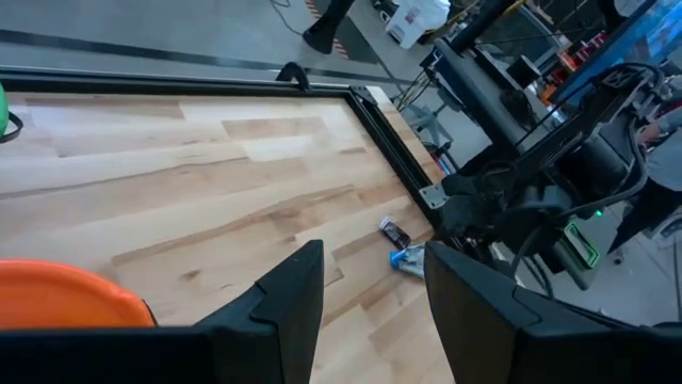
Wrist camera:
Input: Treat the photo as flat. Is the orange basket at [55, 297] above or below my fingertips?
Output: below
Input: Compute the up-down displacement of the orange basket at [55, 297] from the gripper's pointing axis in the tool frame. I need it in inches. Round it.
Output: down by 3 in
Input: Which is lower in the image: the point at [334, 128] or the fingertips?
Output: the fingertips
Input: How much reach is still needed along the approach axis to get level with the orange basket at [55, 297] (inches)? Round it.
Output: 3 in
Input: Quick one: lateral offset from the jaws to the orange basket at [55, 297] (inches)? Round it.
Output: left by 8 in
